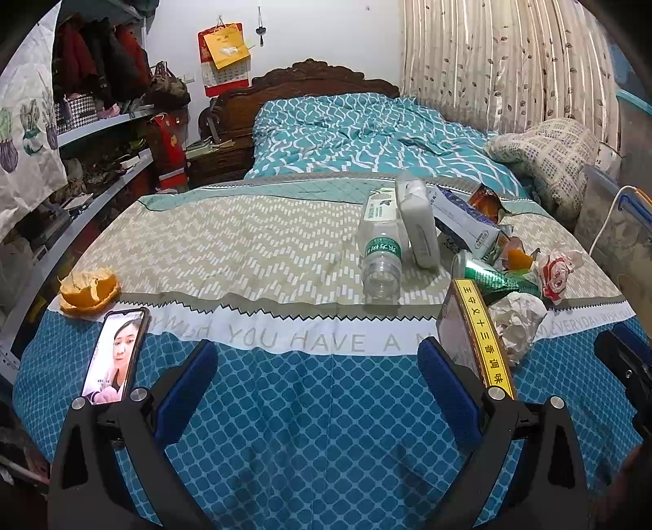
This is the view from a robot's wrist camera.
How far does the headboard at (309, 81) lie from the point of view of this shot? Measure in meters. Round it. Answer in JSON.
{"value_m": 1.64}

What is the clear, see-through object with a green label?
A plastic bottle

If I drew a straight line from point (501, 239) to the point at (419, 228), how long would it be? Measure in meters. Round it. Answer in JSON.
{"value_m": 0.10}

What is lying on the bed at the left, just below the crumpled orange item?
It is a phone with a person's face on its screen.

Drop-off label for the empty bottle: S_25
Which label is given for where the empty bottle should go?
The empty bottle should go to S_25.

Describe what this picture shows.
A bedroom with a patterned bed holding a phone, a plastic bottle, a can and crumpled wrappers, with two black gripper arms in the foreground and shelves along the left side.

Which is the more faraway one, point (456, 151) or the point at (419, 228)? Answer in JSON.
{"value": "point (456, 151)"}

